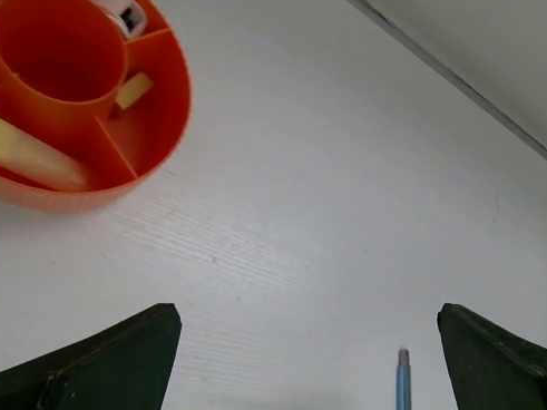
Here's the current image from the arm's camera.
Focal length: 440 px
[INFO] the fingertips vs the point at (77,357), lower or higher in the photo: higher
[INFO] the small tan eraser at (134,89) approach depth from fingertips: 8.0 inches
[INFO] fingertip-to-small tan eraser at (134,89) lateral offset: 5.0 inches left
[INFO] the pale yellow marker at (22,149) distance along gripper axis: 4.6 inches
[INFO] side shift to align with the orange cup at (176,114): 3.8 inches left
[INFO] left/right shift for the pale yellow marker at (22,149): 6.3 inches left
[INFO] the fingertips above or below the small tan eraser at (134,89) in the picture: below
